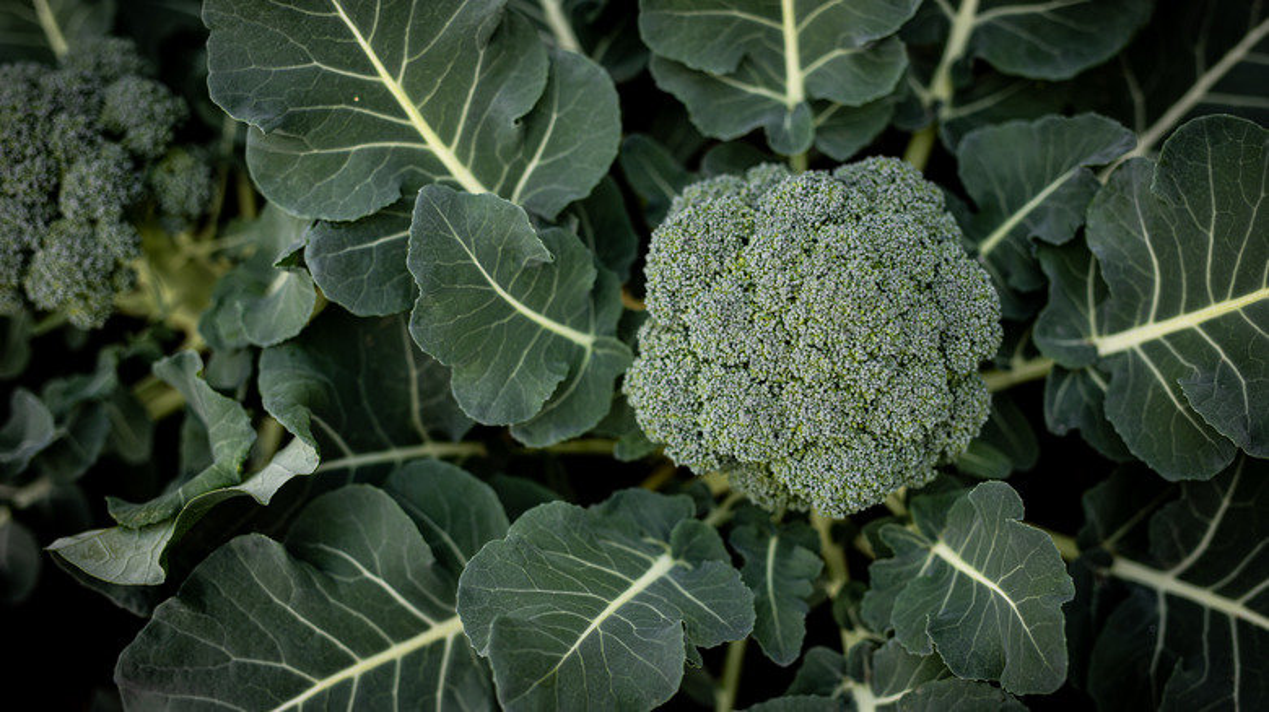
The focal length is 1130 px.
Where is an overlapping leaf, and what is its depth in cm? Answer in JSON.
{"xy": [183, 494], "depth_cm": 46.9}
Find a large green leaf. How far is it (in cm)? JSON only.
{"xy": [1177, 299], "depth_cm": 49.6}
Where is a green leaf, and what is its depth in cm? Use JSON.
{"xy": [513, 316], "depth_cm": 49.0}
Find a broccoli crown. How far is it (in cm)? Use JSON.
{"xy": [814, 334], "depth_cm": 46.7}
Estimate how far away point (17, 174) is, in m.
0.537
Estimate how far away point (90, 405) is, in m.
0.583
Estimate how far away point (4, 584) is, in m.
0.607
